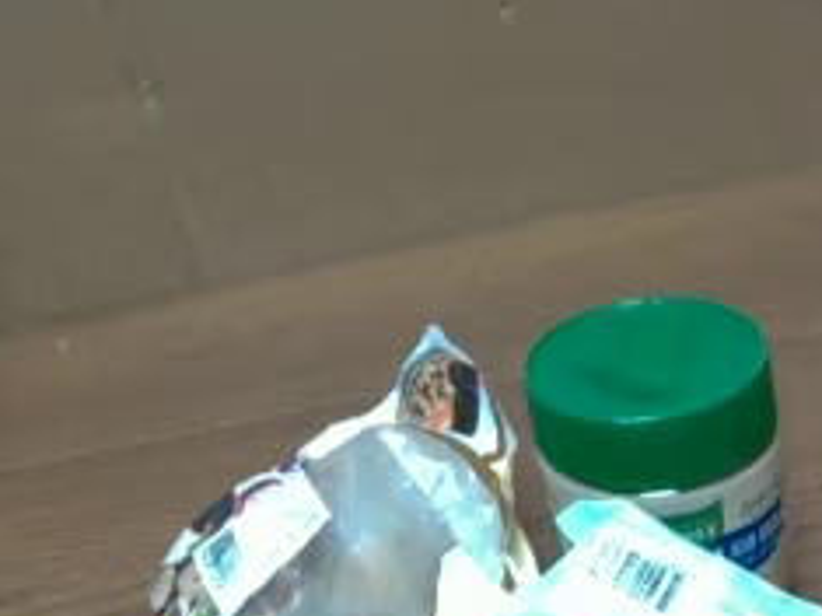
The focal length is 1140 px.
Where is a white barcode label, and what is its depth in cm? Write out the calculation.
Location: (645, 579)
Edges: (593, 554), (675, 592)
Apparent span = √((675 - 593)² + (592 - 554)²) = 90 px
Real span ≈ 2.0 cm
Distance from the camera = focal length × real span / apparent span = 1140 × 2.0 / 90 = 25.3 cm
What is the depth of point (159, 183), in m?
0.645
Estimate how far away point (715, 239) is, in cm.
54.4
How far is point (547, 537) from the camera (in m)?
0.394
